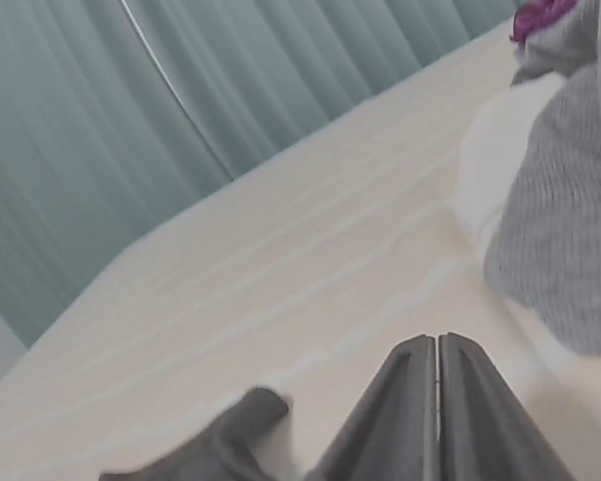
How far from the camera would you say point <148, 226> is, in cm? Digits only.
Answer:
169.3
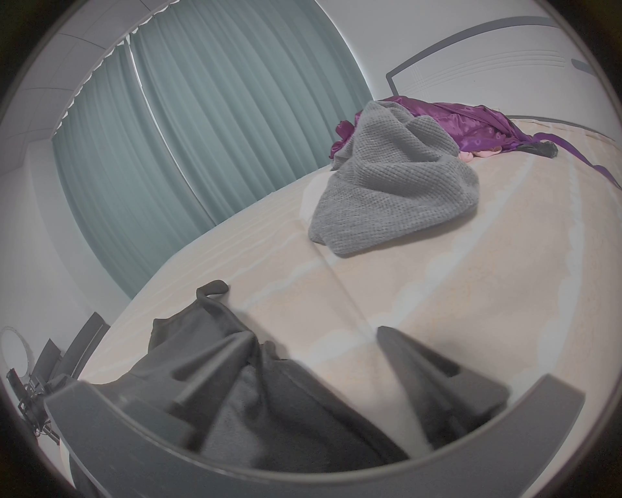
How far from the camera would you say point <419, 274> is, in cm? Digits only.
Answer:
9.3
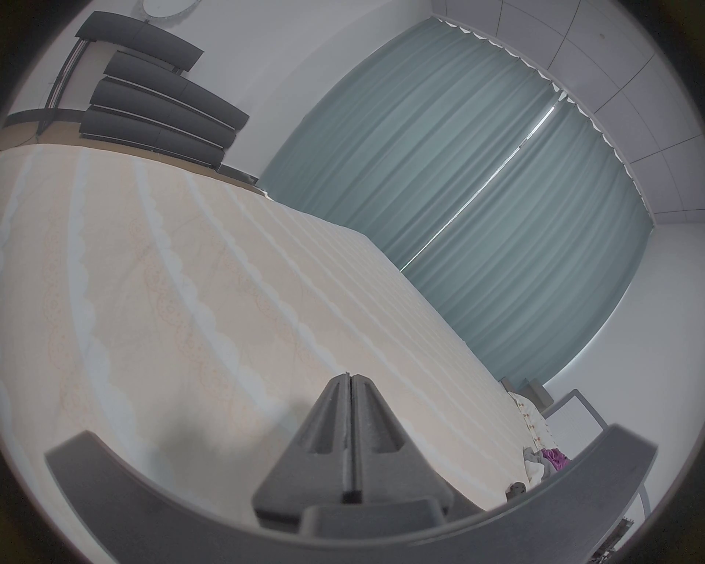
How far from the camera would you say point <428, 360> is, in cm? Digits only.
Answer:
36.1
